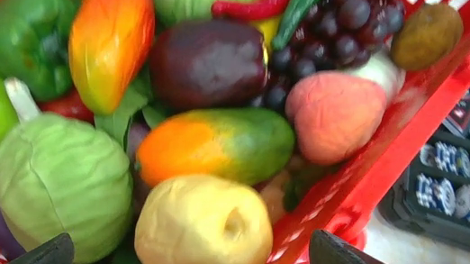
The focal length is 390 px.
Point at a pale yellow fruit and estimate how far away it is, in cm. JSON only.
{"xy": [204, 226], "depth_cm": 18.6}
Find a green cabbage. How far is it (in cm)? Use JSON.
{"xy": [58, 176], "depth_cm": 21.7}
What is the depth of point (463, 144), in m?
0.453
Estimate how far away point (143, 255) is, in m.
0.202
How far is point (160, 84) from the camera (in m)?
0.271
